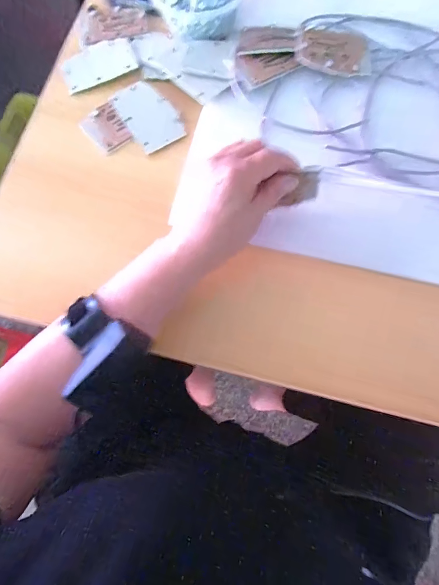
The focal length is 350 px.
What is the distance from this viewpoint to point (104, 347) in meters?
0.254

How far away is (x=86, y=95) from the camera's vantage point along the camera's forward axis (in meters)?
0.411

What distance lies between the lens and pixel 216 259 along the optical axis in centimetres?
29.9

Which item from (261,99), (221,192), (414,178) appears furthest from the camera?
(261,99)

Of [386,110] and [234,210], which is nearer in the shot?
[234,210]

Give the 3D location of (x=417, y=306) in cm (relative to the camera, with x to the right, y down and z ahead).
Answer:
(22.7, 1.6, 40.5)

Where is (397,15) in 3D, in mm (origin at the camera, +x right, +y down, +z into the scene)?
(226, -352, 451)

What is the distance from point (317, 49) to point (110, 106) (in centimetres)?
23.9

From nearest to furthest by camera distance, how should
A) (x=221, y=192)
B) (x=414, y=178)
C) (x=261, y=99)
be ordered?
(x=221, y=192), (x=414, y=178), (x=261, y=99)

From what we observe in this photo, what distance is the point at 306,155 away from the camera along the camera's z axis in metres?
0.368

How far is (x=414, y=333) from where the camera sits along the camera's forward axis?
0.406 metres

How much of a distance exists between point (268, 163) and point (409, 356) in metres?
0.281

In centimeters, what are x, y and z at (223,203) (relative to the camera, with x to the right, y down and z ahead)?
(0.3, -7.0, 27.8)

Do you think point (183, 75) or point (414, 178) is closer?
point (414, 178)

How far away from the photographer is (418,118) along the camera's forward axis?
0.385 metres

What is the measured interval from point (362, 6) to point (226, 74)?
8.79 inches

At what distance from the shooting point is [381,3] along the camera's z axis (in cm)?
45.4

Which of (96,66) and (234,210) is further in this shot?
(96,66)

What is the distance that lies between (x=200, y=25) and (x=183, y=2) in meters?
0.027

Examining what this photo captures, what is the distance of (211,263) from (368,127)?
0.236 meters

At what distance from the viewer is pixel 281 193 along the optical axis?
1.020ft

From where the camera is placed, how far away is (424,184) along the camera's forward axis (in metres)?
0.353

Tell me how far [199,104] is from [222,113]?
0.029m
